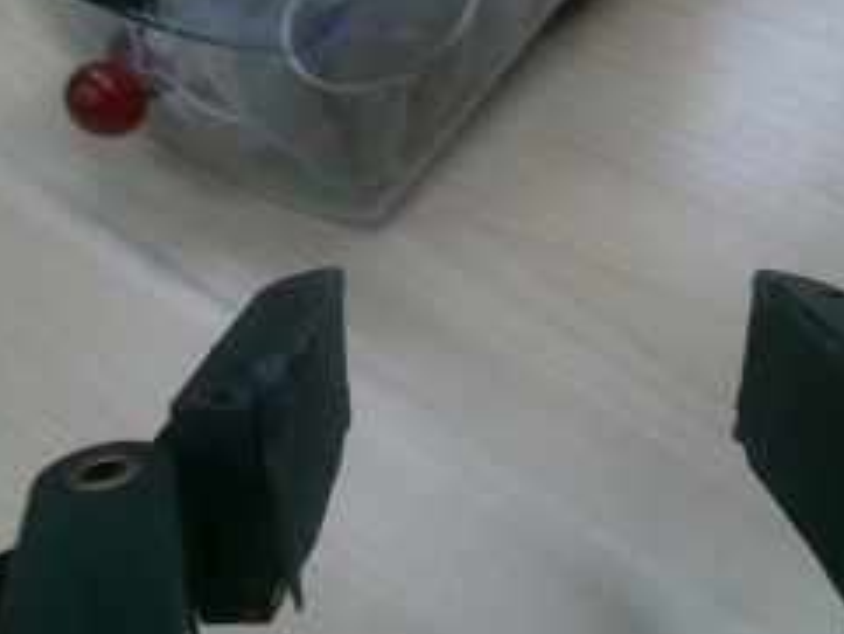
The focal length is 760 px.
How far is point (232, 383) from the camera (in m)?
0.071
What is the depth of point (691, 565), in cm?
14.3
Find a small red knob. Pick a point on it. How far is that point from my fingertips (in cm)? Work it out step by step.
Where the fingertips would meet: pixel (535, 313), depth ≈ 11.2 cm
Small red knob: pixel (103, 89), depth ≈ 16.9 cm
Forward = object depth - fingertip depth = 16.9 - 11.2 = 5.7 cm
Right of the fingertips ≈ -9.2 cm
Down from the fingertips ≈ -4.7 cm
Straight-line distance = √(forward² + right² + down²) = √(5.7² + (-9.2)² + (-4.7)²) = 11.8 cm
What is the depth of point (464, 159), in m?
0.209
